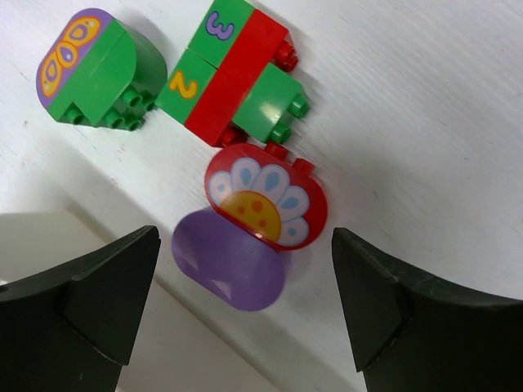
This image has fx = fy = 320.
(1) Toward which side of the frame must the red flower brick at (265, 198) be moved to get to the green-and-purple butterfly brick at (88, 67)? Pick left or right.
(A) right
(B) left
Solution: (B) left
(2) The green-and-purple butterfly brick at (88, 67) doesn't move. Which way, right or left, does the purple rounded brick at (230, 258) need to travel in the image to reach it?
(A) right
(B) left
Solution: (B) left
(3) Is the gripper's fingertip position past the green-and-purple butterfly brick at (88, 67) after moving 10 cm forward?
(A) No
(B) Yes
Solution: (B) Yes
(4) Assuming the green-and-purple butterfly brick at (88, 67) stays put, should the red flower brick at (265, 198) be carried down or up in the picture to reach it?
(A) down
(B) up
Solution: (B) up
